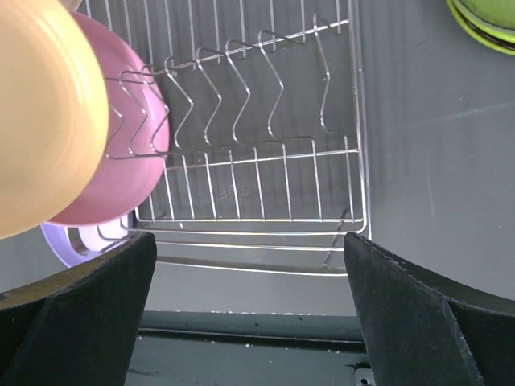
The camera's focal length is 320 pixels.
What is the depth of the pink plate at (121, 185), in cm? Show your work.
Physical span ≈ 18.8 cm
Opposite edges: (104, 221), (125, 43)
Apparent span = √((125 − 104)² + (221 − 43)²) = 179 px
Depth = focal length × physical span / apparent span = 320 × 18.8 / 179 = 33.6 cm
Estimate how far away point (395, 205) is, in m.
0.293
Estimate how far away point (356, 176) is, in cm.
30.4
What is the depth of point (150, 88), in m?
0.351
